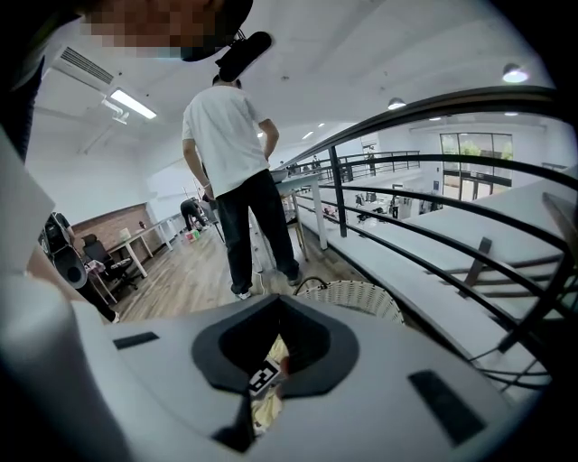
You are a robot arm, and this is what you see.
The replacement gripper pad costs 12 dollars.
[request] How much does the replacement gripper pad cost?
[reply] The replacement gripper pad costs 12 dollars.
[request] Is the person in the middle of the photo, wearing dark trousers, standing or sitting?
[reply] Standing upright
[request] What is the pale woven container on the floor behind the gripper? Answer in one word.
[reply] Basket
[request] camera distance: point (329,112) less than the white shirt @ (237,152)? (Y/N)
[reply] N
[request] Tell me how far it is between point (349,253) and point (332,242). I need it in m.
[reply] 0.24 m
[request] depth from camera for point (193,292)
I need it in m.
[reply] 1.21 m
[request] What is the direct line distance between point (272,106) and the white shirt @ (237,152) (m)?
[reply] 3.44 m
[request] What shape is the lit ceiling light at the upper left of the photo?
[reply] A long, thin strip
